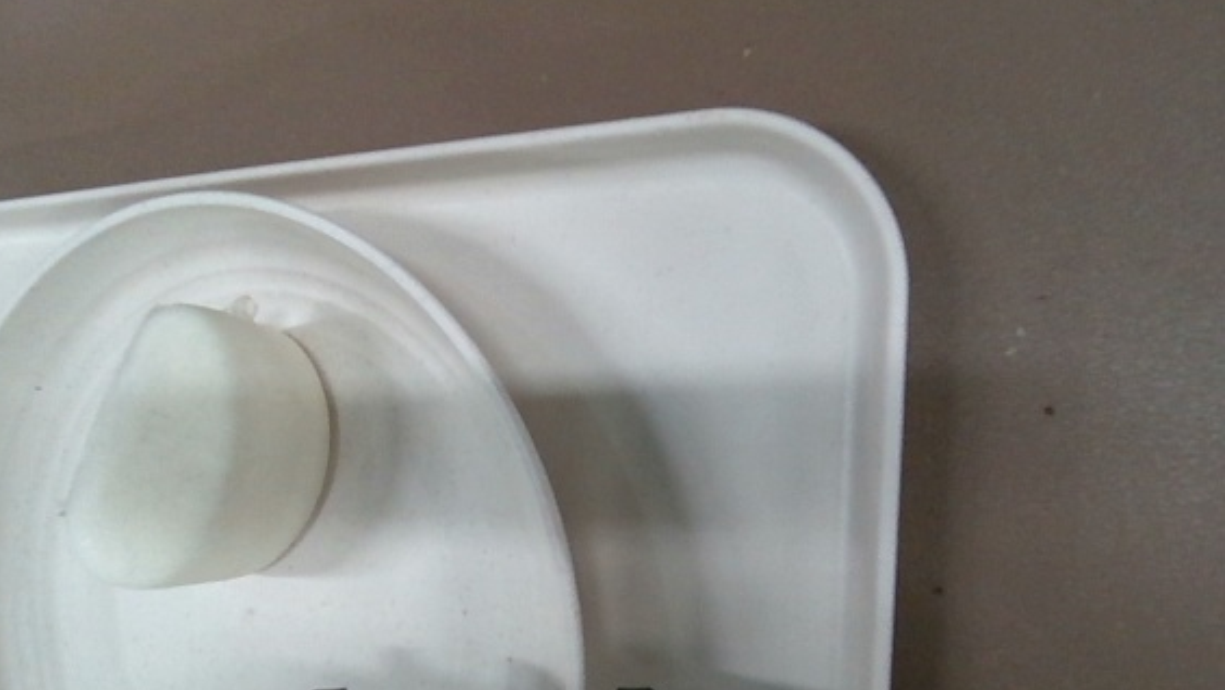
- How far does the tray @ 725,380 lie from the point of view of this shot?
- ~16.7 cm.
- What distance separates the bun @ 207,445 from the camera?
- ~17.1 cm.
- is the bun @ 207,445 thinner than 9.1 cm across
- Yes.
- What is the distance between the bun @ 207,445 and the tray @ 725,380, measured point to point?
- ~10.5 cm.
